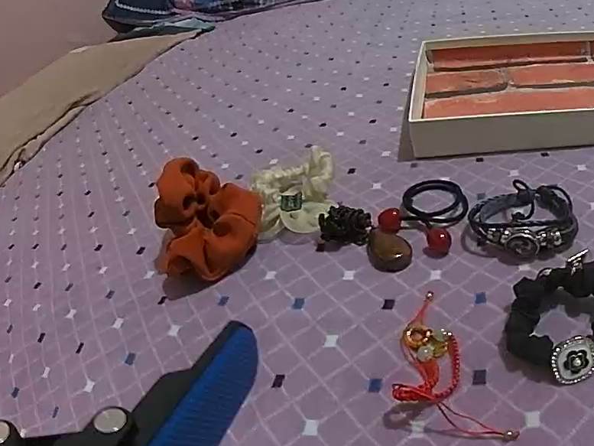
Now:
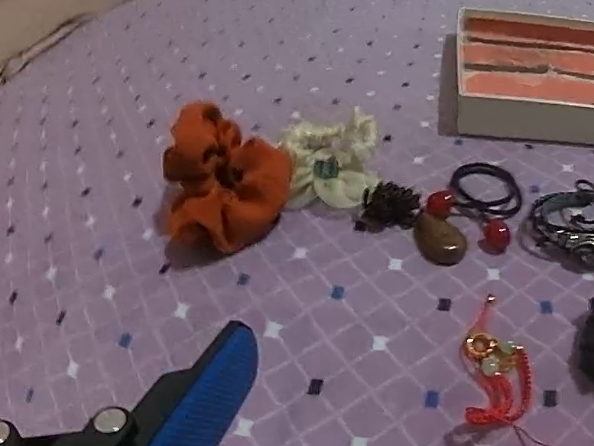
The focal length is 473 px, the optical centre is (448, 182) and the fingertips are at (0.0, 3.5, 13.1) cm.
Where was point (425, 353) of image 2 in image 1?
[368, 346]
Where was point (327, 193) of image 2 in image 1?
[292, 222]
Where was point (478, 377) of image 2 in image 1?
[415, 363]
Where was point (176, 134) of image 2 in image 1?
[160, 187]
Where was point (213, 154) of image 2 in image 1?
[193, 201]
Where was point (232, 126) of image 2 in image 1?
[209, 176]
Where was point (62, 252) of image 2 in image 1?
[79, 296]
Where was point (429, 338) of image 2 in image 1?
[371, 333]
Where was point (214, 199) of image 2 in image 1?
[194, 236]
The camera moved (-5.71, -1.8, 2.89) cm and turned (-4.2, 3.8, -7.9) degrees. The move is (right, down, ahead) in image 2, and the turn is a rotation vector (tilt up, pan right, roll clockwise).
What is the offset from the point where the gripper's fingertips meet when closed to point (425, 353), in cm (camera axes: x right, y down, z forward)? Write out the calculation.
Match in image 1: (368, 346)
Lens distortion: small
Without the rotation = (368, 346) rotated by (4.2, -3.8, 7.9) degrees = (318, 296)
Shift in x = 318 − 425 = -107 px
Pixels from centre = 318 − 448 = -130 px
Depth = (focal length × move right − pixels from centre × move ahead) ÷ shift = (473 × (-5.71) − (-130) × 2.89) ÷ (-107) = (-2700.83 − (-375.7)) ÷ (-107) = -2325.13 ÷ (-107) = 21.7 cm
Right of the camera ≈ -1.1 cm
Down from the camera ≈ 8.2 cm
Offset = (right, down, depth) − fingertips = (-1.1, 8.2, 21.7) − (0.0, 3.5, 13.1) = (-1.1, 4.7, 8.6) cm
Between the fingers? no
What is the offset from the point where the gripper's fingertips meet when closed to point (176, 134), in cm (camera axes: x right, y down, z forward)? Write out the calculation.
Match in image 1: (160, 187)
Lens distortion: too large to triangulate
Estimated depth ≈ 22.8 cm
Right of the camera ≈ -15.0 cm
Down from the camera ≈ -2.7 cm
Offset = (right, down, depth) − fingertips = (-15.0, -2.7, 22.8) − (0.0, 3.5, 13.1) = (-15.0, -6.2, 9.7) cm
Between the fingers? no
